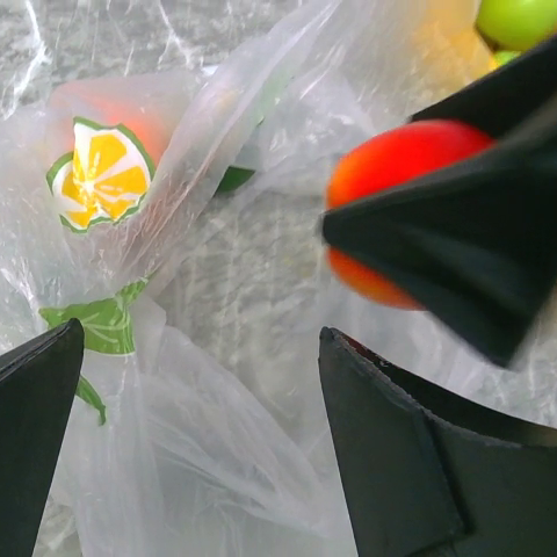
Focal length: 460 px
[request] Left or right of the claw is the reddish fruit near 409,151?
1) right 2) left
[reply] 1
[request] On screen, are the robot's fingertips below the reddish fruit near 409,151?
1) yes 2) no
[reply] 1
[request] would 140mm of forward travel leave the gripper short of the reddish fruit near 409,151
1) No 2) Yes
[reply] 1
